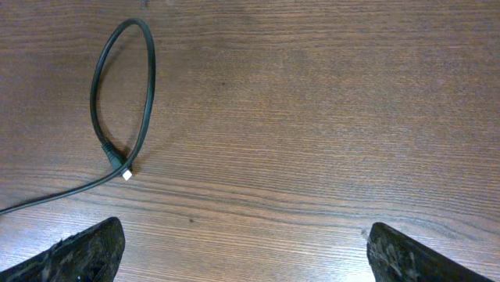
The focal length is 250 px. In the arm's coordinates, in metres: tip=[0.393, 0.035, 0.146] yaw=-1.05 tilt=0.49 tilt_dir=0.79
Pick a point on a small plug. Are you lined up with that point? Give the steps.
Small plug: at (117, 159)
Going straight down, the gripper lands at: (269, 183)
Offset right in the picture ≈ -0.159 m
Offset up in the picture ≈ 0.021 m
Picture right, in the arm's axes = (cos(yaw), sin(yaw)) = (cos(-1.05), sin(-1.05)) = (0.498, -0.867)
Picture up, in the arm's axes = (-sin(yaw), cos(yaw)) = (0.867, 0.498)
Move = offset right · picture right + offset up · picture up = -0.159 · (0.498, -0.867) + 0.021 · (0.867, 0.498) = (-0.061, 0.148) m
Goal = tip + move = (0.393, 0.035) + (-0.061, 0.148) = (0.332, 0.183) m
Length of the move = √((-0.061)² + 0.148²) = 0.160 m
Lined up (within 0.02 m)? 0.160 ≥ 0.02, so no
